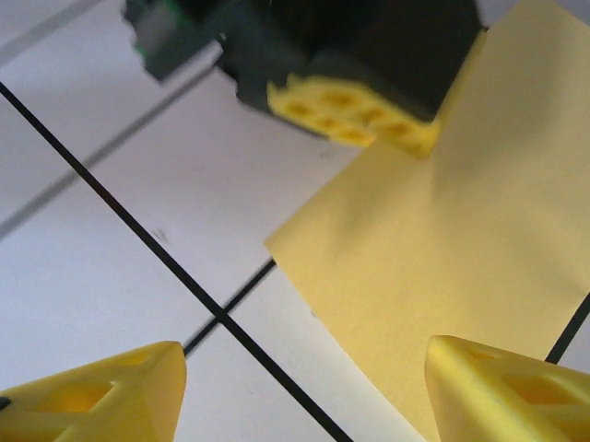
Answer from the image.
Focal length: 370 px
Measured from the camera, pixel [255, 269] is fifteen centimetres away.
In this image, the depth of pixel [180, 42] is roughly nine centimetres.
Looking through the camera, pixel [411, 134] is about eleven centimetres away.
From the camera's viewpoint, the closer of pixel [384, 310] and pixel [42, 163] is pixel [384, 310].
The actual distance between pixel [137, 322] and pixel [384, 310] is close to ten centimetres.
